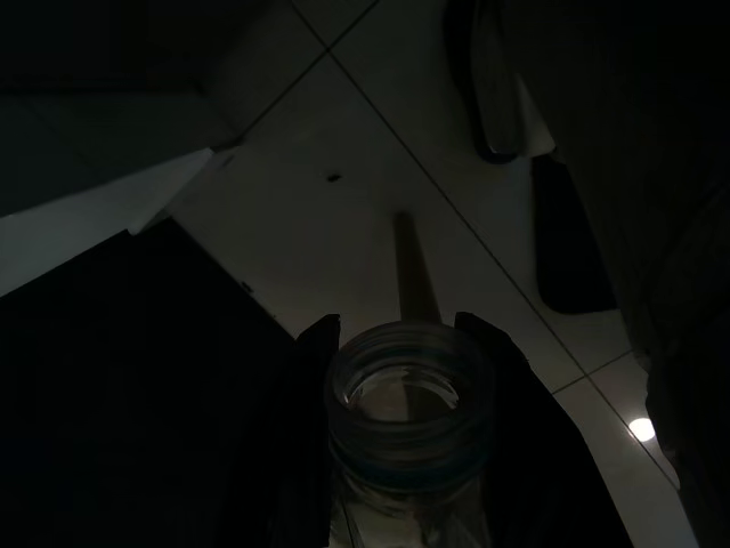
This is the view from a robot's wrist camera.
depth to the point at (x=379, y=143)	58.2 centimeters
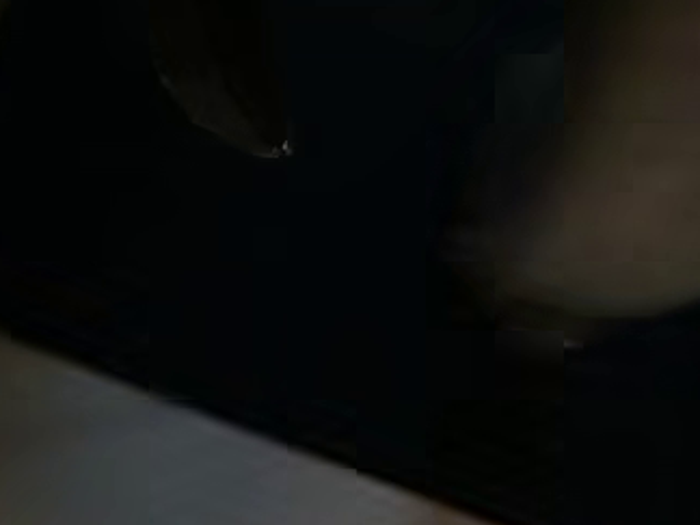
depth to the point at (x=212, y=115)	9.8 centimeters
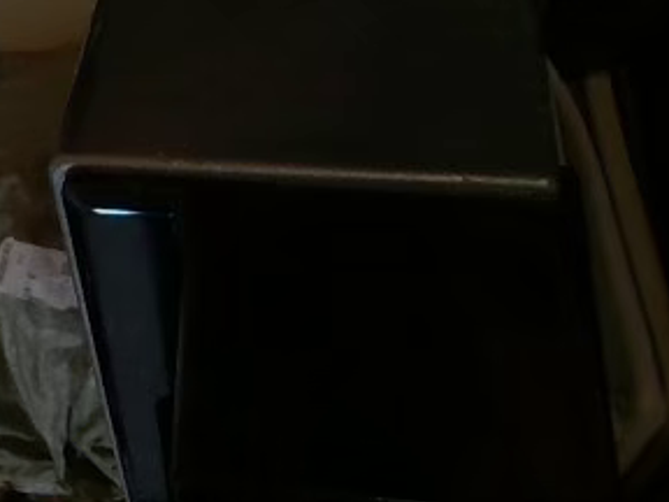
depth to the point at (x=516, y=24)	10.0 centimeters
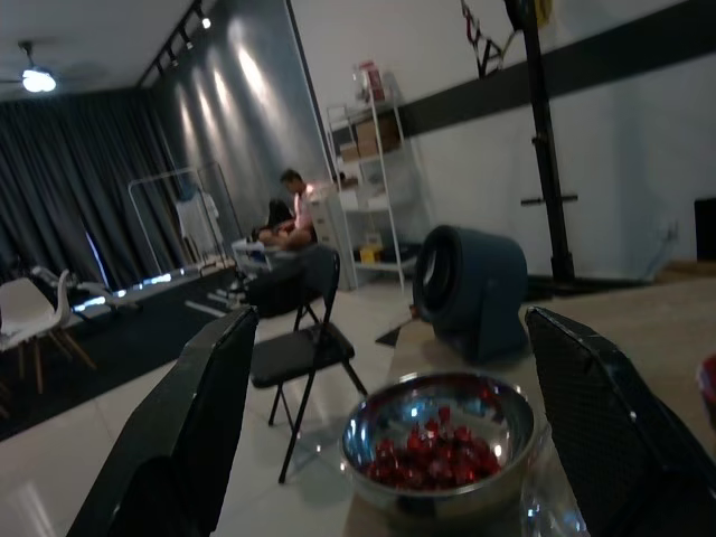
depth to the point at (x=379, y=457)	40.8 centimeters
